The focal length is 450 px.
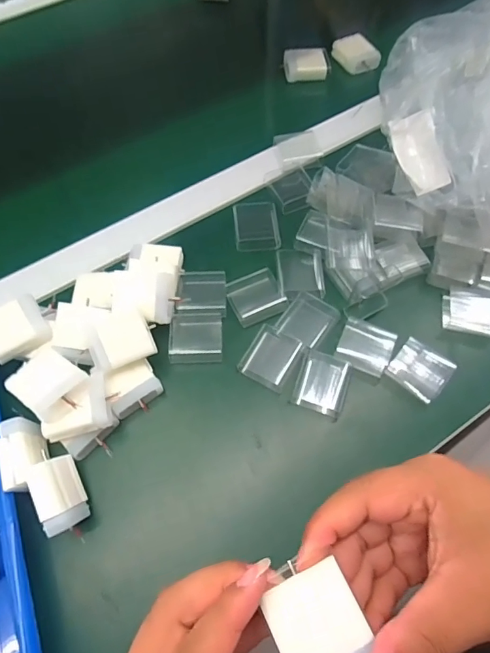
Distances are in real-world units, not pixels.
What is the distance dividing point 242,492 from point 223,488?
15mm

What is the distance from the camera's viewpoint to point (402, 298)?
16.41 inches

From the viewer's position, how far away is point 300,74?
546 millimetres

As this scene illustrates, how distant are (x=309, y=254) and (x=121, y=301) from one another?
182 mm

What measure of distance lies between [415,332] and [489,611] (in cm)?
24.4

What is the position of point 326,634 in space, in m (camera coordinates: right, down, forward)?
(0.036, 0.134, 0.195)

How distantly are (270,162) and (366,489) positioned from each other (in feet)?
1.191

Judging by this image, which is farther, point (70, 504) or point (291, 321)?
point (291, 321)

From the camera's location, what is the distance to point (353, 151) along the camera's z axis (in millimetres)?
455

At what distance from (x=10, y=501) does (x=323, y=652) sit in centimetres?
22.7

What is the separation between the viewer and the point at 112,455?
0.344 m

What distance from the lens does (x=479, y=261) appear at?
406 millimetres

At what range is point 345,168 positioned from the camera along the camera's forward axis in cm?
45.5

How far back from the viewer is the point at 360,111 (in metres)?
0.512

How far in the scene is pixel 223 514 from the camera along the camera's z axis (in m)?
0.336

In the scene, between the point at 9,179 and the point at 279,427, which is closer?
the point at 279,427

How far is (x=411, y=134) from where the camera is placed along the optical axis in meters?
0.400

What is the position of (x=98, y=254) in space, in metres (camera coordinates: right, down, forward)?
(-0.140, -0.069, 0.426)

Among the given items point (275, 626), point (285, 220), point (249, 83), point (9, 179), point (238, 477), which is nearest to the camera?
point (275, 626)

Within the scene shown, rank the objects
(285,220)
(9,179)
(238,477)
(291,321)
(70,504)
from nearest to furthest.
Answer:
(70,504)
(238,477)
(291,321)
(285,220)
(9,179)

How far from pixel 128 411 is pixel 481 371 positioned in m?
0.301

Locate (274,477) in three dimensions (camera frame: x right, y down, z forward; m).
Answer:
(0.023, 0.117, 0.345)

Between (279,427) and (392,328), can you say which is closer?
(279,427)
